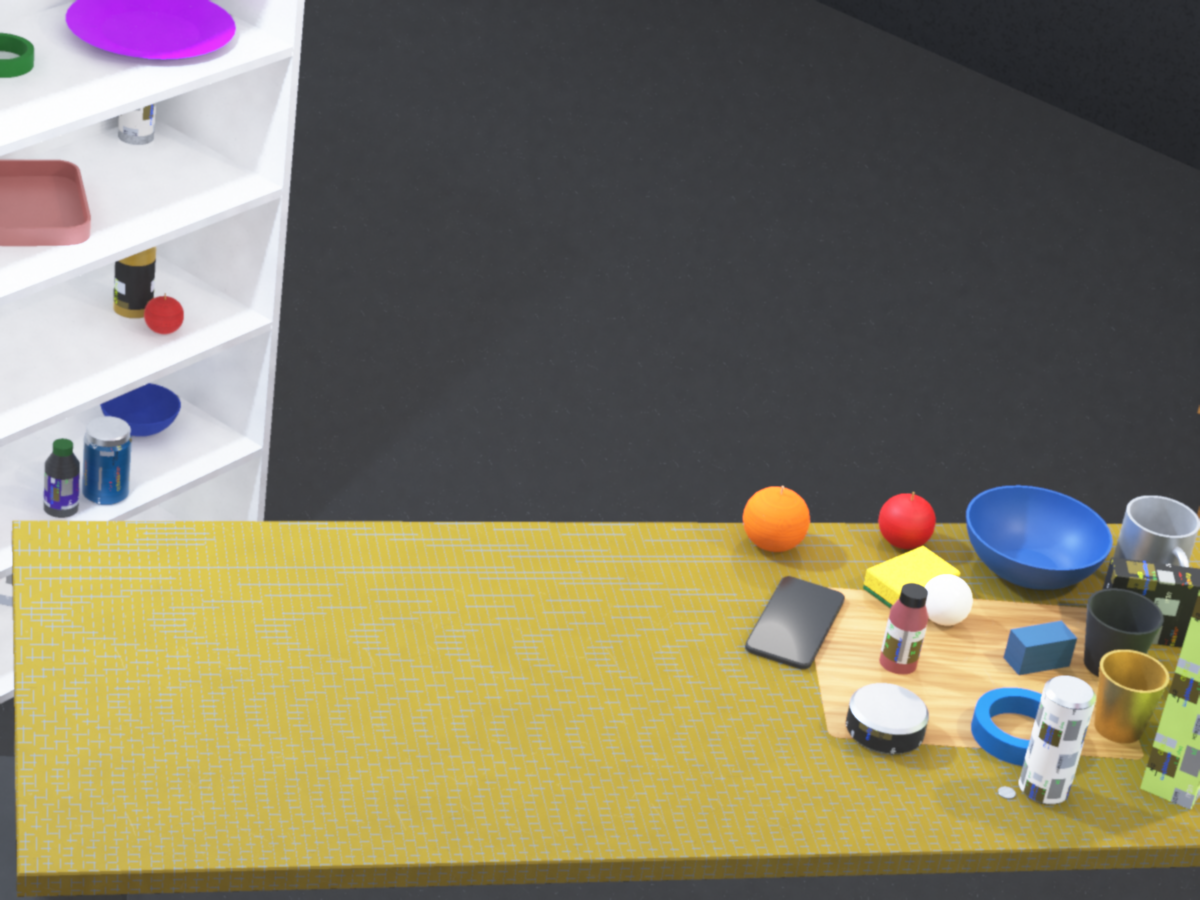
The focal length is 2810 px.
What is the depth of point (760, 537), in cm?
321.1
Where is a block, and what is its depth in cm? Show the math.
Position in the image: (1040, 648)
Edge pixels: (1004, 654), (1076, 641)
Apparent size = √((1076 - 1004)² + (654 - 641)²) = 73 px
Physical size ≈ 8.1 cm
Depth = focal length · physical size / apparent size = 2810 · 8.1 / 73 = 311.8 cm
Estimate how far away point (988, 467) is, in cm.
510.1
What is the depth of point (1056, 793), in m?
2.903
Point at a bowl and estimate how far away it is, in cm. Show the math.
Position in the image: (1037, 536)
Edge pixels: (967, 521), (1106, 555)
Apparent size = √((1106 - 967)² + (555 - 521)²) = 143 px
Physical size ≈ 16.5 cm
Depth = focal length · physical size / apparent size = 2810 · 16.5 / 143 = 324.2 cm
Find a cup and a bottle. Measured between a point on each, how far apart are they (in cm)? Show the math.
Cup: at (1118, 624), depth ≈ 314.7 cm
Bottle: at (905, 630), depth ≈ 304.2 cm
Gap across the image ≈ 25.0 cm
Depth gap = 314.7 - 304.2 = 10.5 cm
Distance = √(gap across the image² + depth gap²) = √(25.0² + 10.5²) = 27.1 cm
